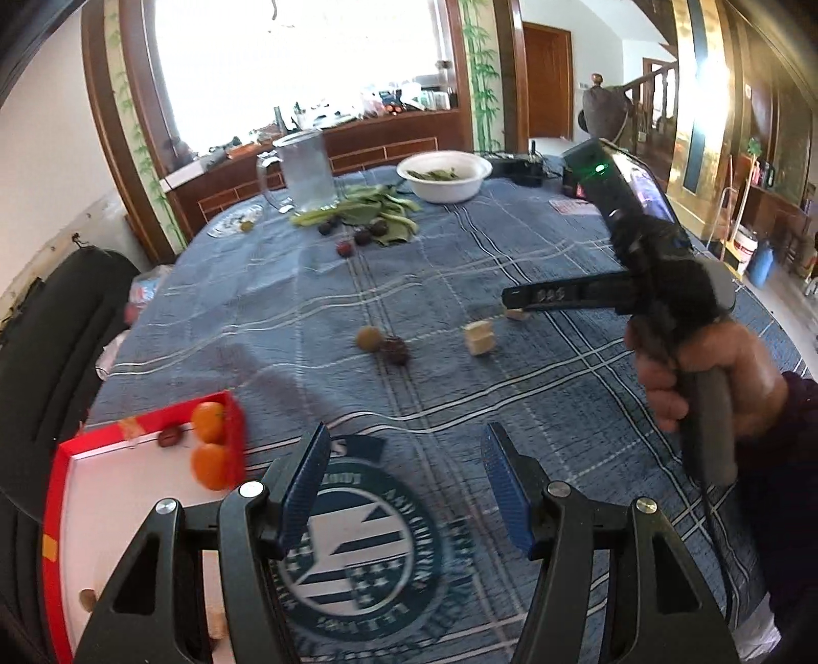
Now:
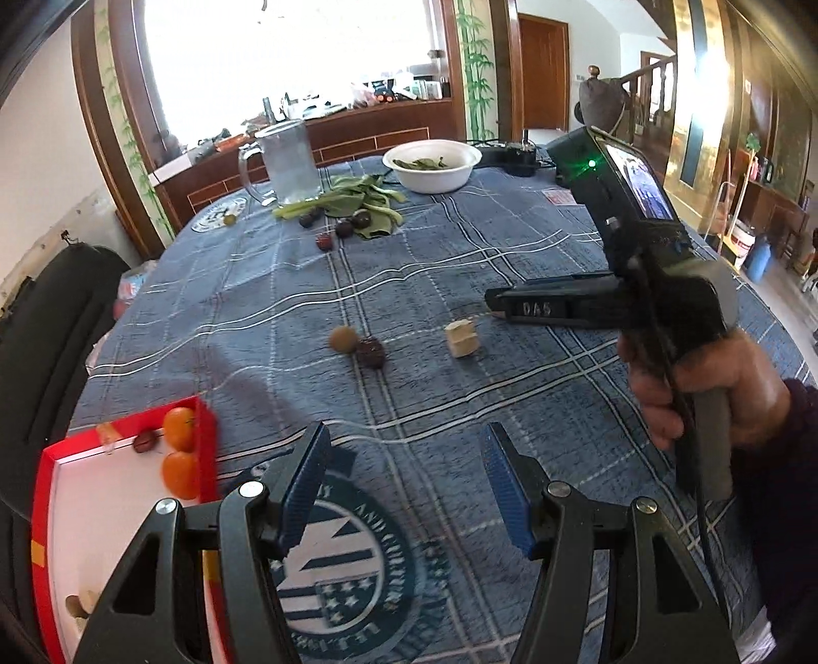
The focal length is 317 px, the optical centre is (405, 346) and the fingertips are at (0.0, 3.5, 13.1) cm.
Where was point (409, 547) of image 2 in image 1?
[436, 528]
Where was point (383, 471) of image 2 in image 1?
[411, 457]
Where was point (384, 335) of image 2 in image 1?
[407, 335]
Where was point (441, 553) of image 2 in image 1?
[466, 533]
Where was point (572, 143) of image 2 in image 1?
[583, 151]
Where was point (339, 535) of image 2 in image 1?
[369, 519]
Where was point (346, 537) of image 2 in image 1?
[376, 521]
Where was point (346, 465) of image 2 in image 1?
[375, 452]
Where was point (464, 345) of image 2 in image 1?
[481, 343]
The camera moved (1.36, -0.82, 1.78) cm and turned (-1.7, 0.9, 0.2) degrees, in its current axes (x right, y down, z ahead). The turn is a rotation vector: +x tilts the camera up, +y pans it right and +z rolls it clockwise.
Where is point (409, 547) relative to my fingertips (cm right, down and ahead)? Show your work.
In image 1: (436, 528)
Lens distortion: too large to triangulate
Depth by eye ≈ 14.6 cm
Right of the camera ≈ 0.2 cm
Down from the camera ≈ 10.9 cm
From the fingertips = (right, down, depth) - fingertips = (0.2, 10.9, 14.6) - (0.0, 3.5, 13.1) = (0.2, 7.4, 1.5) cm
Is that point where the fingertips would close? no
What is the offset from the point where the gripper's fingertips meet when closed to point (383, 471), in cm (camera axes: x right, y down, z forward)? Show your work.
In image 1: (411, 457)
Lens distortion: too large to triangulate
Depth by eye ≈ 16.7 cm
Right of the camera ≈ -1.3 cm
Down from the camera ≈ 7.0 cm
From the fingertips = (right, down, depth) - fingertips = (-1.3, 7.0, 16.7) - (0.0, 3.5, 13.1) = (-1.3, 3.5, 3.6) cm
Is that point where the fingertips would close? no
